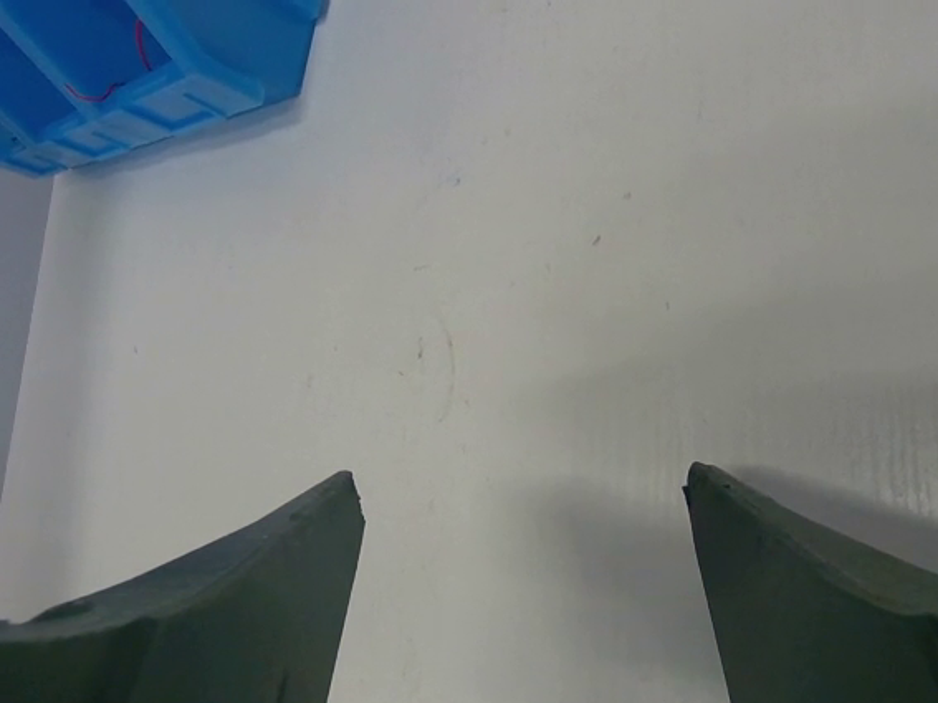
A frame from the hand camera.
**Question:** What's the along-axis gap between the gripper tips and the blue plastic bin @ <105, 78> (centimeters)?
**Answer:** 31.8

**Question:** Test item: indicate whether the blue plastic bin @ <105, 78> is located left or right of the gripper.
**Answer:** left

